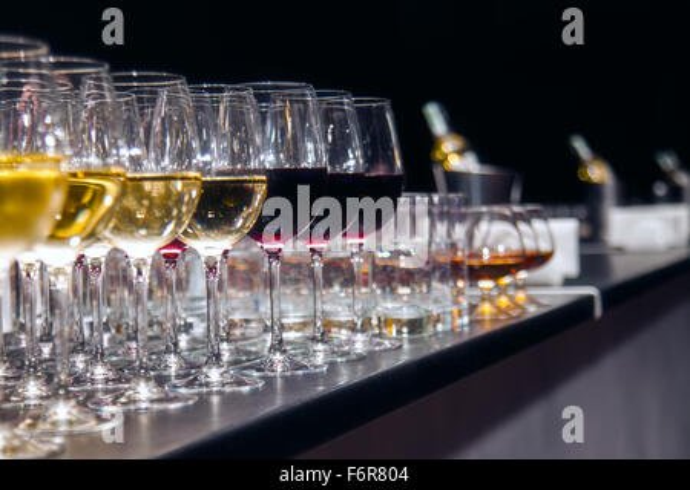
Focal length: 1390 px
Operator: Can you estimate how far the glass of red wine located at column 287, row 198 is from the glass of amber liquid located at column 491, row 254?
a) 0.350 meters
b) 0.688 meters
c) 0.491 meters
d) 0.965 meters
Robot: a)
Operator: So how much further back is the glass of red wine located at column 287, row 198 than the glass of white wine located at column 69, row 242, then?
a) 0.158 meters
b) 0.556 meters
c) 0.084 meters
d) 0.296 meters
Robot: a)
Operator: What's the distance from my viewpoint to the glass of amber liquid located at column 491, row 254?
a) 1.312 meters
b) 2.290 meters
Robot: a)
